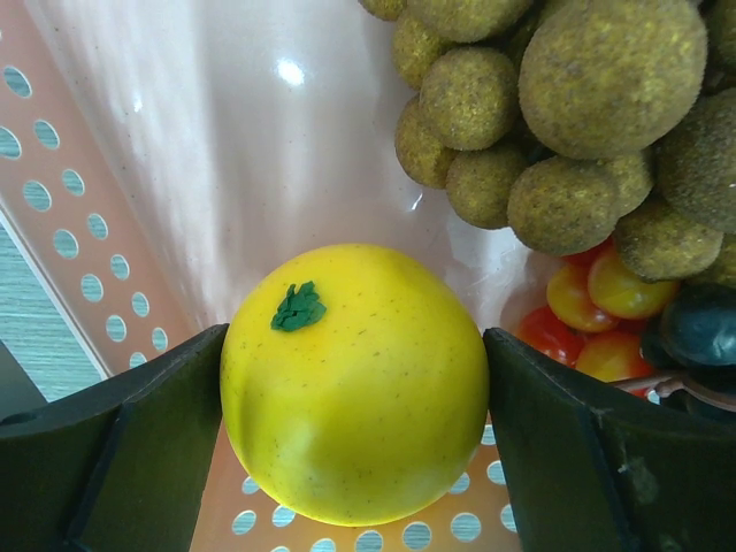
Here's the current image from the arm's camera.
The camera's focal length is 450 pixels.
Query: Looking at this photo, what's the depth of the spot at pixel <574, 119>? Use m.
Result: 0.075 m.
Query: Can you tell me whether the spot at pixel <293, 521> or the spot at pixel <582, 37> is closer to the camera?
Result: The spot at pixel <582, 37>.
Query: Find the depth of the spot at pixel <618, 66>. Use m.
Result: 0.069 m.
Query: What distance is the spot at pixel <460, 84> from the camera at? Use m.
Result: 0.094 m.
